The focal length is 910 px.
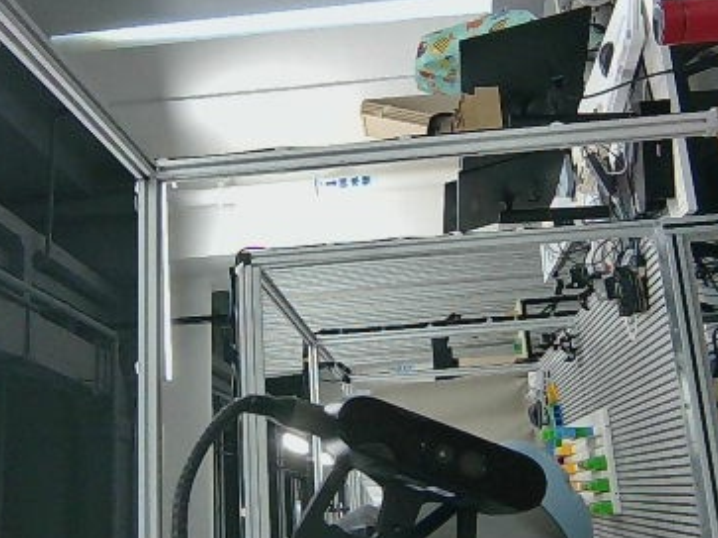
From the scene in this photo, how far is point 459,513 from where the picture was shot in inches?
14.50

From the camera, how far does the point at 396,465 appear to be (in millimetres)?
344

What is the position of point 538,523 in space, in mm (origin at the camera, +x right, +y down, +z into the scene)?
(84, 119, 430)

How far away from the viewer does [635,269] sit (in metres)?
2.207

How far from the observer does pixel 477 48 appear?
222.4 cm

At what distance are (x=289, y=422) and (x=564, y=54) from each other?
204.6 cm

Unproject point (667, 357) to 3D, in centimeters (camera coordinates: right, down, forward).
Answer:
(68.4, 19.5, 203.1)

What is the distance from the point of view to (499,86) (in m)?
2.319

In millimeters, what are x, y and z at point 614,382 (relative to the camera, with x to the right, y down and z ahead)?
(726, 323, 2610)

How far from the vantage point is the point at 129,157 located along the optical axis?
135.2 cm

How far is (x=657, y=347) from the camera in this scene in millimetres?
2116

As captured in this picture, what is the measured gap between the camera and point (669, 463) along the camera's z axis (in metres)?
2.090

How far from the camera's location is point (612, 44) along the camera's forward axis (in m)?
2.611
